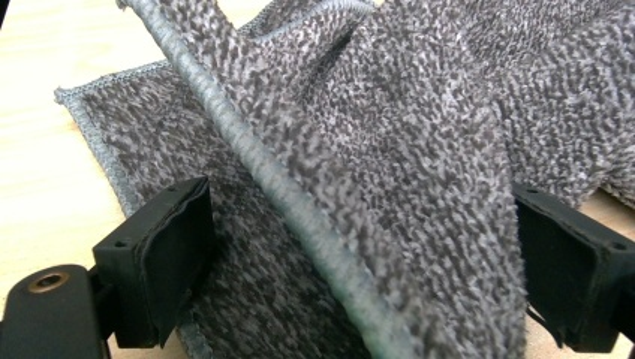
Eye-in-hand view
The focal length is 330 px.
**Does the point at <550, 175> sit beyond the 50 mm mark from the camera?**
Yes.

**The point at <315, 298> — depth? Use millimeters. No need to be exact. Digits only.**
93

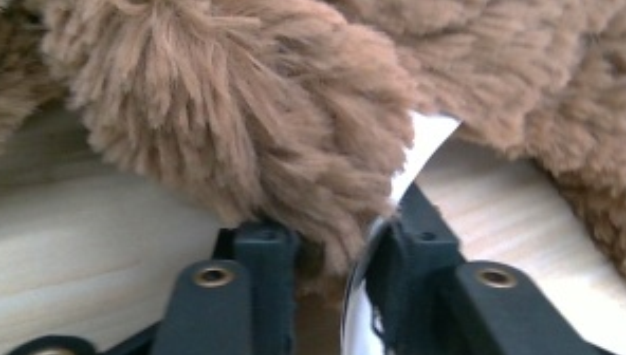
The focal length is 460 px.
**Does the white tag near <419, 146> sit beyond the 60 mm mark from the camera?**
Yes.

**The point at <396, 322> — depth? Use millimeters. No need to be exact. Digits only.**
80

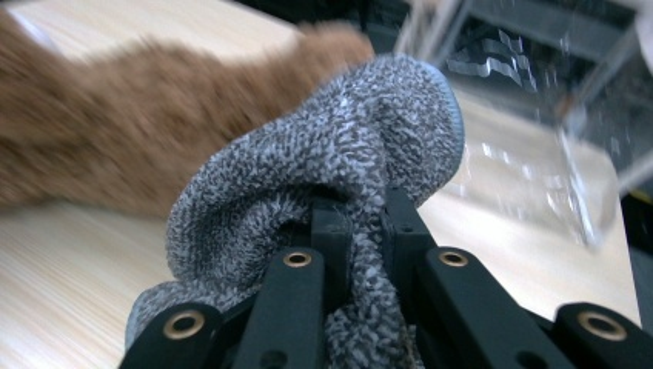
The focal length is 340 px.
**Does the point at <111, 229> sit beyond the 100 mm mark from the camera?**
Yes.

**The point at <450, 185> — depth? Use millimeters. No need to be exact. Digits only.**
353

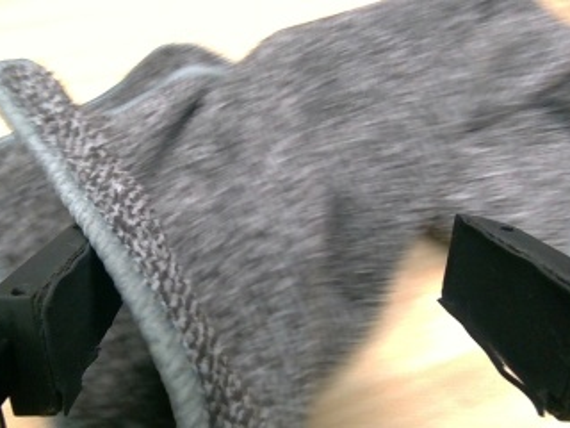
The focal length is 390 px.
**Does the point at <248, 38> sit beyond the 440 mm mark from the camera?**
No.

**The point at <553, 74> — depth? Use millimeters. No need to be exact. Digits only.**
171

